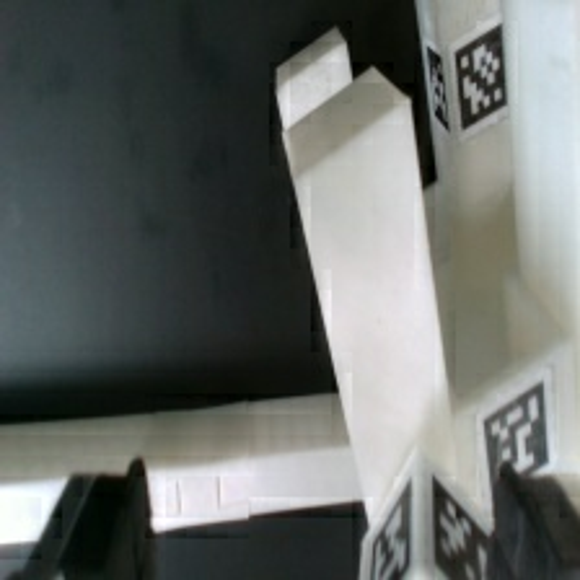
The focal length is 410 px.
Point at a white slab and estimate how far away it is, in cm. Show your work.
Pixel: (353, 159)
Edges: (322, 302), (431, 280)
Size in the image = sqrt((431 - 322)^2 + (302 - 280)^2) = 111 px
Physical size ≈ 3.0 cm
Depth = focal length * physical size / size in the image = 410 * 3.0 / 111 = 11.1 cm
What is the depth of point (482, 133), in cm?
18.2
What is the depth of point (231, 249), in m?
0.21
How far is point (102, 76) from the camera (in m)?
0.18
